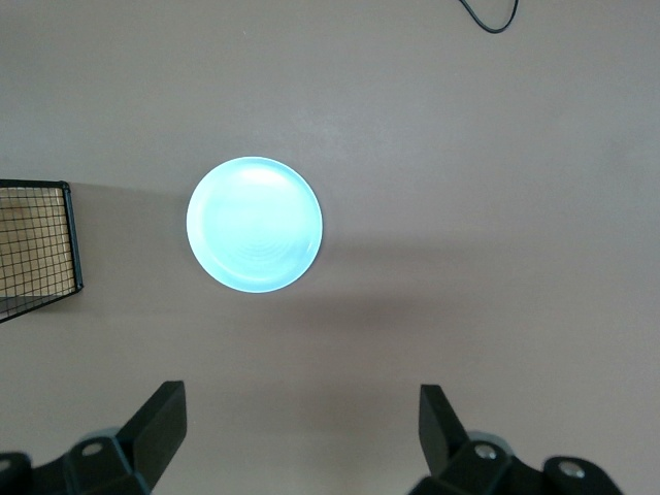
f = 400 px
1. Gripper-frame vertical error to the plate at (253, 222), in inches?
up 2.0 inches
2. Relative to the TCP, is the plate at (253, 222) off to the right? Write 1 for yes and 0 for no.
0
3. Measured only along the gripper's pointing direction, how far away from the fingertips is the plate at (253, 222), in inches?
15.8 inches
